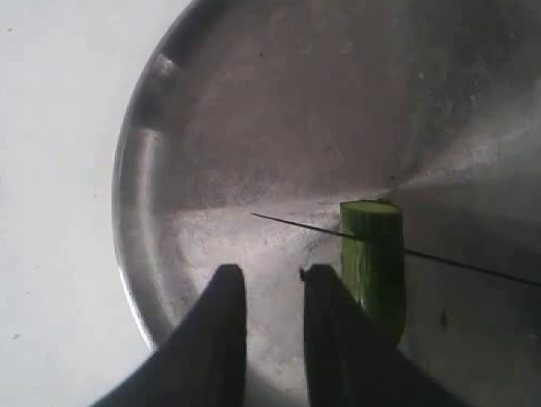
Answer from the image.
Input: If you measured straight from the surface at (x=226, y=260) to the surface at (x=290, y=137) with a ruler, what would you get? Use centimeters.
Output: 7 centimeters or so.
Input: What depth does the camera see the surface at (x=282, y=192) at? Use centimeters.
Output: Depth: 25 centimeters.
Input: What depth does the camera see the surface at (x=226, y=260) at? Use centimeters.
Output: The depth is 25 centimeters.
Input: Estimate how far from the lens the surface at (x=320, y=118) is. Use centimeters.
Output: Roughly 26 centimeters.
